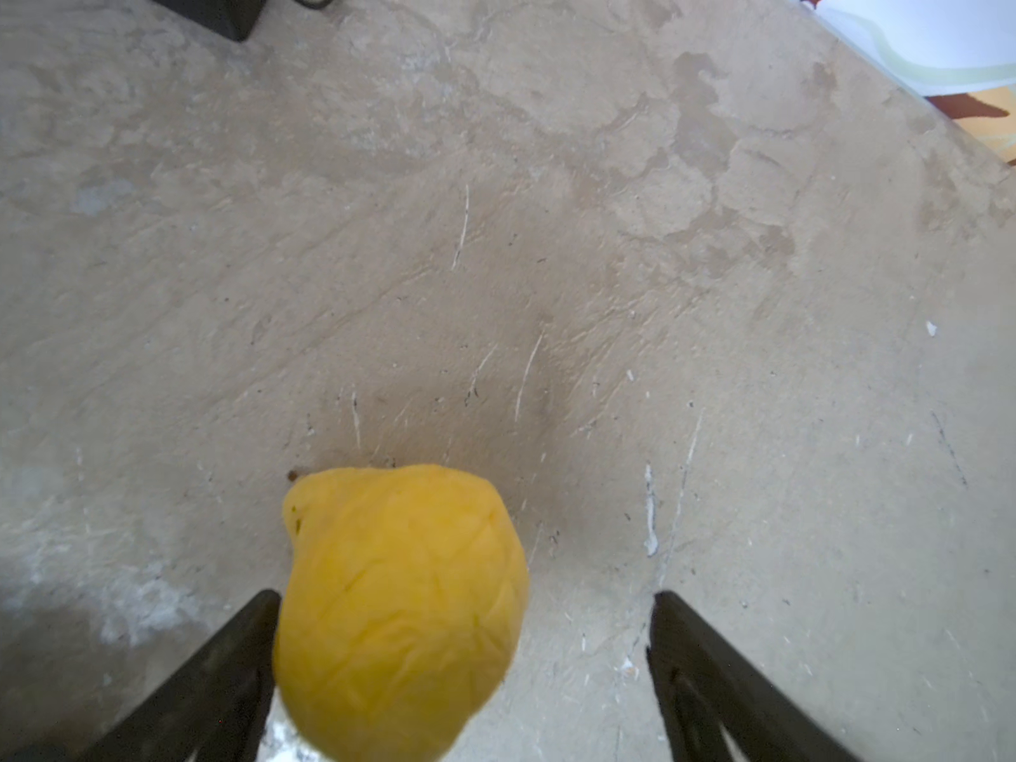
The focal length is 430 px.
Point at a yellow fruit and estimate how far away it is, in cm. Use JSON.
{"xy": [382, 691], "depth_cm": 6.9}
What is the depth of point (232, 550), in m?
0.110
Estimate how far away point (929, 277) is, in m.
0.182
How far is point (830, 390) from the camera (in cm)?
16.1
